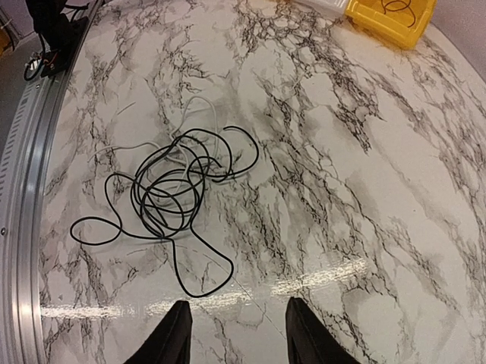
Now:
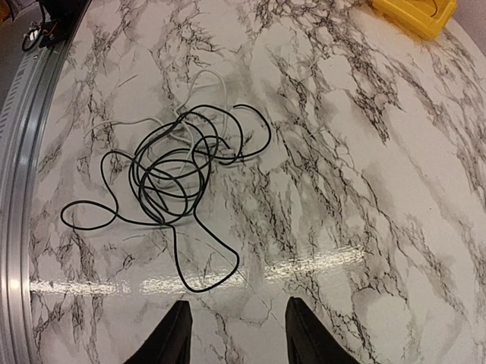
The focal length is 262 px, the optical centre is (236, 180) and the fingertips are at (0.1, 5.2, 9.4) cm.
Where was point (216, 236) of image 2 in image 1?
[212, 246]
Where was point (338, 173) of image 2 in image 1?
[322, 183]
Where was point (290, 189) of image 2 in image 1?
[278, 201]
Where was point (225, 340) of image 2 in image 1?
[224, 342]
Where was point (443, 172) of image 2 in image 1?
[426, 175]
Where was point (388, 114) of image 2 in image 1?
[369, 124]
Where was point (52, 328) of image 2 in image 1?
[61, 339]
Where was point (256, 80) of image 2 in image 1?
[243, 102]
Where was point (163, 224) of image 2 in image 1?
[163, 238]
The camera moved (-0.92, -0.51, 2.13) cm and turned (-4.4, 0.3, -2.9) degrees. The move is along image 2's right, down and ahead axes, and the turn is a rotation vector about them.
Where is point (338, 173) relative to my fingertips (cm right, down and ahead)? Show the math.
Match in image 1: (322, 183)
Lens distortion: too large to triangulate
Estimated depth ≈ 22.2 cm
Right of the camera ≈ 9.1 cm
Down from the camera ≈ -0.6 cm
From the fingertips = (right, down, depth) − fingertips = (9.1, -0.6, 22.2) − (0.1, 5.2, 9.4) = (9.0, -5.8, 12.8) cm
Between the fingers? no
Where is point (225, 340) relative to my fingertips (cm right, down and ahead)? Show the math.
Match in image 1: (224, 342)
Lens distortion: noticeable, but triangulation still works here
Without the rotation = (224, 342) rotated by (4.4, -0.3, 2.9) degrees = (216, 315)
Disparity in y = 315 − 340 = -25 px
Pixels from centre = 315 − 180 = 135 px
Depth = (focal length × move down − pixels from centre × move ahead) ÷ disparity = (262 × (-0.51) − 135 × 2.13) ÷ (-25) = (-133.62 − 287.55) ÷ (-25) = -421.17 ÷ (-25) = 16.8 cm
Right of the camera ≈ -0.9 cm
Down from the camera ≈ 11.7 cm
From the fingertips = (right, down, depth) − fingertips = (-0.9, 11.7, 16.8) − (0.1, 5.2, 9.4) = (-1.0, 6.5, 7.4) cm
Between the fingers? no
